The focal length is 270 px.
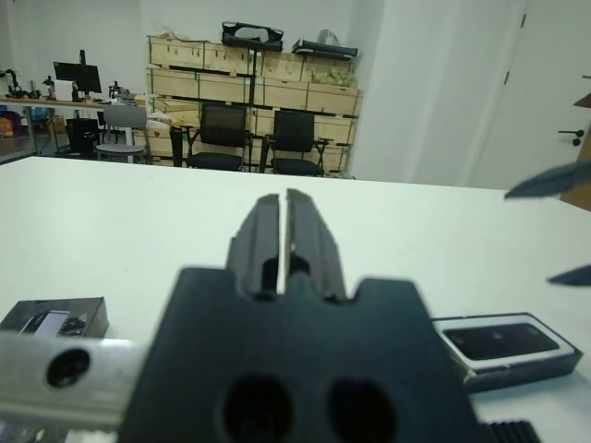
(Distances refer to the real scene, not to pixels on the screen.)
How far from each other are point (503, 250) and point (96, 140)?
316.9 centimetres

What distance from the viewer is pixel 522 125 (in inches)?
74.32

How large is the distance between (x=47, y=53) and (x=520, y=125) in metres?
4.35

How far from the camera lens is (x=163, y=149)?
2.10 m

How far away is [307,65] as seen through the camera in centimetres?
220.9

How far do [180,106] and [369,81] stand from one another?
1.51 meters

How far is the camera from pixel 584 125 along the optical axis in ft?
4.85

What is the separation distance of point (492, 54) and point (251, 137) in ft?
6.46

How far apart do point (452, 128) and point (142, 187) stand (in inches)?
100.37

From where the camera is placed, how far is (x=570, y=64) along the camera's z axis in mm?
1553

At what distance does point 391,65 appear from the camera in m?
2.11

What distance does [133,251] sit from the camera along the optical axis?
318 millimetres

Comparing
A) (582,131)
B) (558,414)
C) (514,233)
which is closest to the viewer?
(558,414)

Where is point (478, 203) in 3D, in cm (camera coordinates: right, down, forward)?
(44.1, -4.5, 60.8)

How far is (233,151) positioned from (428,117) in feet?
5.38

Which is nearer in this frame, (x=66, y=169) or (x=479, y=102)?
(x=66, y=169)

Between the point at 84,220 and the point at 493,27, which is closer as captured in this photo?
the point at 84,220

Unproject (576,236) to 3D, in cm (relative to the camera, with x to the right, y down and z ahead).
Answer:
(54.6, 2.5, 48.6)

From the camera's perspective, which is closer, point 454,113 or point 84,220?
point 84,220

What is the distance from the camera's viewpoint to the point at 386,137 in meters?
2.32

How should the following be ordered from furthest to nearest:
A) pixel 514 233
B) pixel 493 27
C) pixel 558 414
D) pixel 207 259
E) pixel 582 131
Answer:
1. pixel 493 27
2. pixel 582 131
3. pixel 514 233
4. pixel 207 259
5. pixel 558 414

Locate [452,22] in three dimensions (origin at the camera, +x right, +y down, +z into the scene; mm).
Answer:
(1267, -1498, 1988)

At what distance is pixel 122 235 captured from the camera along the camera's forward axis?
0.35 metres
